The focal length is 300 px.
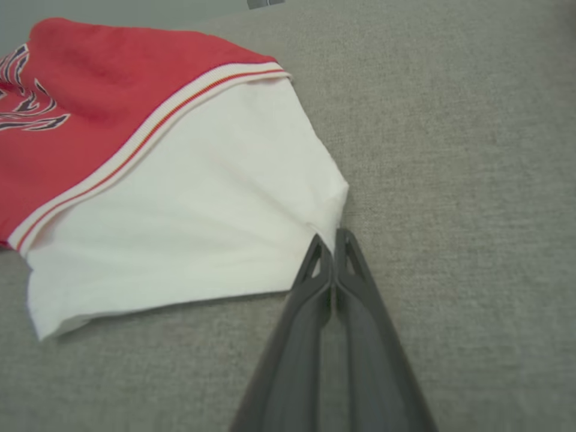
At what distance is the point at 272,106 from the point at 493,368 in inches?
5.60

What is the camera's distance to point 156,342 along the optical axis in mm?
110

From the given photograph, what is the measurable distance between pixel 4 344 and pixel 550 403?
0.641 feet

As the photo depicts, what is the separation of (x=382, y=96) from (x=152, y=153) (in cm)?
11.9

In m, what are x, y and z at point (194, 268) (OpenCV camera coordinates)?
(-0.036, 0.020, 0.119)

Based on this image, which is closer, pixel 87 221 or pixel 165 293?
pixel 165 293

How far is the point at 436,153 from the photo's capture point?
0.386 feet

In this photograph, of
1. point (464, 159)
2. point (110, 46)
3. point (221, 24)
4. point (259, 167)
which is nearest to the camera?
point (464, 159)

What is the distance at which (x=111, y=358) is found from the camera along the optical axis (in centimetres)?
11.2

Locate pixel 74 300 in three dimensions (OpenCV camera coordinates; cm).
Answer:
(-8.3, 3.3, 12.3)

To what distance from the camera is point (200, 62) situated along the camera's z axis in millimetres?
176

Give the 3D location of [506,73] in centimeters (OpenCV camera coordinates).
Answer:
(10.8, -7.1, 13.3)

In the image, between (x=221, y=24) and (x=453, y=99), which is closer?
(x=453, y=99)

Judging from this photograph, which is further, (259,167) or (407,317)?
(259,167)

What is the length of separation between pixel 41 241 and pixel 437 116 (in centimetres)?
18.9

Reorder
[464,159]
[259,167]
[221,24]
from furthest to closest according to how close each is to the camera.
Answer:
[221,24]
[259,167]
[464,159]

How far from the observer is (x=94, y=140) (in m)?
0.175

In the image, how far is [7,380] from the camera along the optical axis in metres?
0.121

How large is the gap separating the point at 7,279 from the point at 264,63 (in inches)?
6.63

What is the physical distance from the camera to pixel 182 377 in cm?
10.1

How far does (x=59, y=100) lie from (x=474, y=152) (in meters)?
0.245

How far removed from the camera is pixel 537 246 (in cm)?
8.7

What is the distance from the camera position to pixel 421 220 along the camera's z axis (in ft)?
0.339
